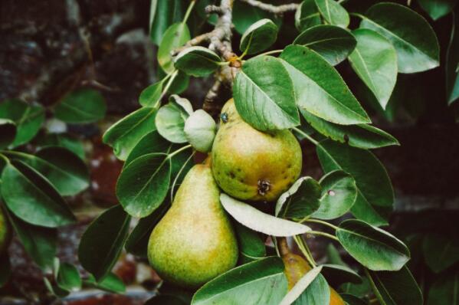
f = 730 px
width of the pear at (x=194, y=234): 61 mm
viewer distance to the large green leaf at (x=351, y=132): 571 mm
the pear at (x=194, y=234) long side: 91 mm
